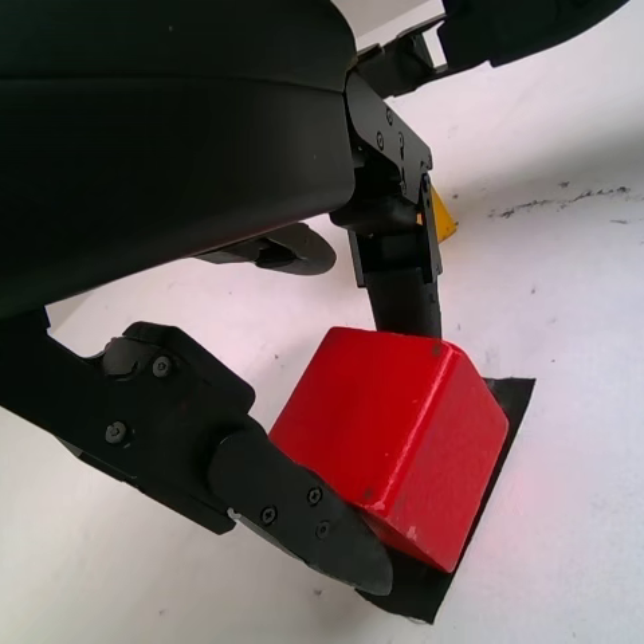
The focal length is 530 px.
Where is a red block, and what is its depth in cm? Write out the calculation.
Position in the image: (408, 468)
Edges: (358, 506), (452, 344)
Size in pixels = √((452 − 358)² + (506 − 344)²) = 187 px
True size ≈ 4.8 cm
Distance = focal length × true size ÷ size in pixels = 530 × 4.8 ÷ 187 = 13.6 cm
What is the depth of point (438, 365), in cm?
13.7
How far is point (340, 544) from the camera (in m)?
0.12
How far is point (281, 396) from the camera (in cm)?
25.6
